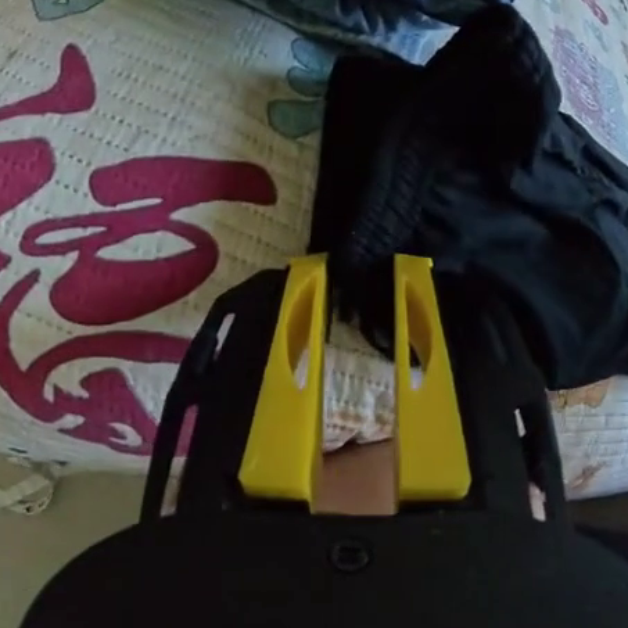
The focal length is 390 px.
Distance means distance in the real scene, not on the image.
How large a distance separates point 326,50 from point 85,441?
11.93 inches

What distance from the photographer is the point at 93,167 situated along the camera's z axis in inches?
6.65

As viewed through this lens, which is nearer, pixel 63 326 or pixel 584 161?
pixel 63 326

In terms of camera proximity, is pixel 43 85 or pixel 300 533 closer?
pixel 300 533

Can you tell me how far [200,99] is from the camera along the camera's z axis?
0.200 metres

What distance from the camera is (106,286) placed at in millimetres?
169

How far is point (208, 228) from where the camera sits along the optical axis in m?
0.194

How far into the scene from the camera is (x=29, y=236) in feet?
0.505

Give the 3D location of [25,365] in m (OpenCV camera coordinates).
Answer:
(-0.137, 0.029, 0.159)

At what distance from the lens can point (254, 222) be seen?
0.209 metres

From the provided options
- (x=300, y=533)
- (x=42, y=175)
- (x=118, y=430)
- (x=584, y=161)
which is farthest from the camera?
(x=584, y=161)

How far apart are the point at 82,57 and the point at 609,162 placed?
48.6 centimetres

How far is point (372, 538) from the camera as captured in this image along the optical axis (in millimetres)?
54

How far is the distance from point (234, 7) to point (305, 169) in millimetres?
134

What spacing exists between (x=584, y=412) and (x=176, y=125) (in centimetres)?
39.8

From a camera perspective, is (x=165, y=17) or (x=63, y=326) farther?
(x=165, y=17)

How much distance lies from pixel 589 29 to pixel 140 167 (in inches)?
27.75

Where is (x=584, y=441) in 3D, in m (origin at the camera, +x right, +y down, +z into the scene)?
(0.254, 0.134, 0.311)

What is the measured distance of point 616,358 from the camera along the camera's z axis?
0.284 m

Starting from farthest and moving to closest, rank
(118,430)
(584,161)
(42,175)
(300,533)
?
1. (584,161)
2. (118,430)
3. (42,175)
4. (300,533)

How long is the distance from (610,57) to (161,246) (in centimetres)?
73.4

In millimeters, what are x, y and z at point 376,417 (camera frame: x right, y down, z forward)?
(35, 62, 225)

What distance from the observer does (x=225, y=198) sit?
202 mm
